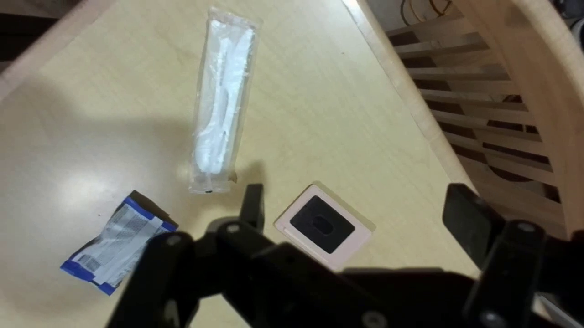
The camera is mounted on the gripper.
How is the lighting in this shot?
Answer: It's fairly dim and uneven, with a soft glare on the left side of the tabletop and some shadows.
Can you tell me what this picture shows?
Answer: A black gripper hovers over a pale tabletop holding a clear packet with white items inside, a blue and white packet, and a small pinkish square object with a dark center, with a slatted wooden chair beside the table.
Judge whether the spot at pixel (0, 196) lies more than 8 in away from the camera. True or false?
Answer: True.
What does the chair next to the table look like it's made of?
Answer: It looks like it's made of light-colored wood.
